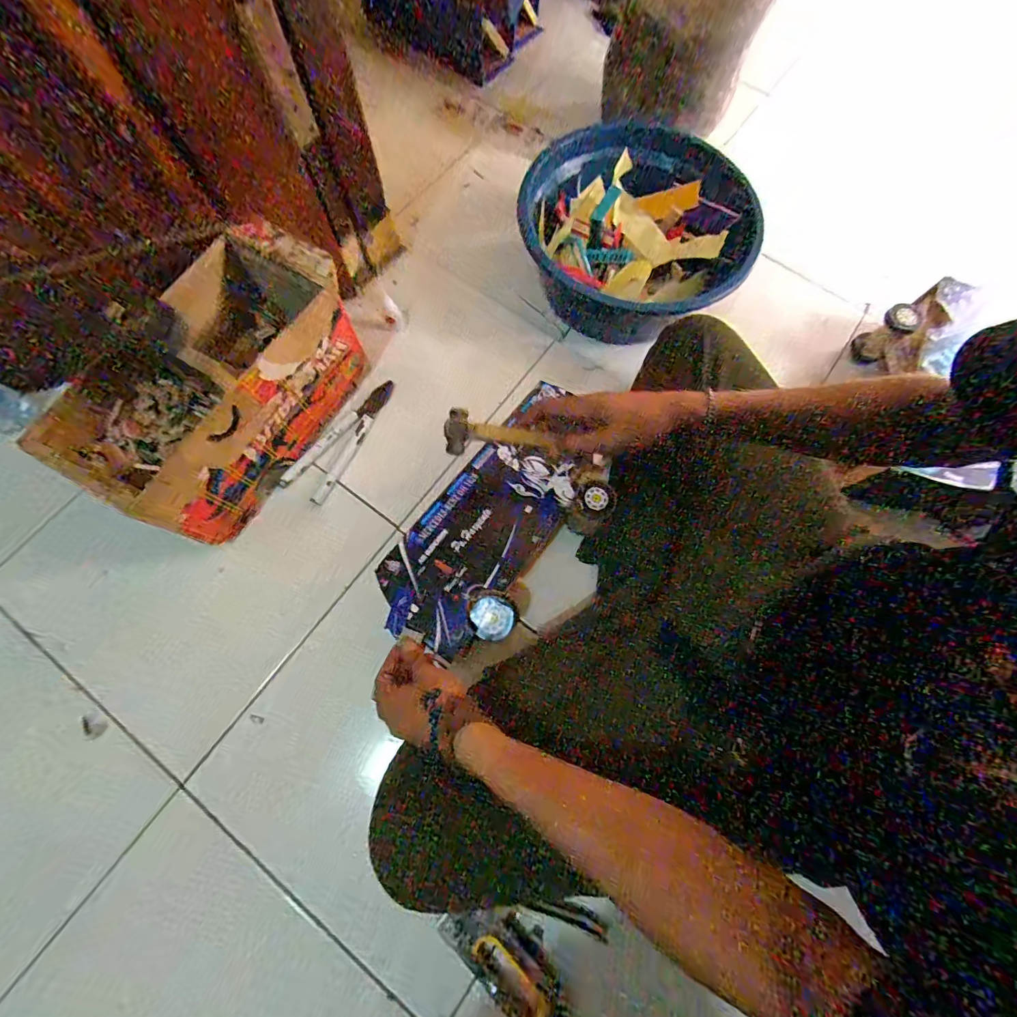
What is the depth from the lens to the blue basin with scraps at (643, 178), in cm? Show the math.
Edges: (518, 230), (764, 230)
Real span across the line of sight ≈ 39.0 cm
Span in pixels = 764 - 518 = 246 px
Focal length ≈ 440 px
Depth = focal length * real span / span in pixels = 440 * 39.0 / 246 = 69.8 cm
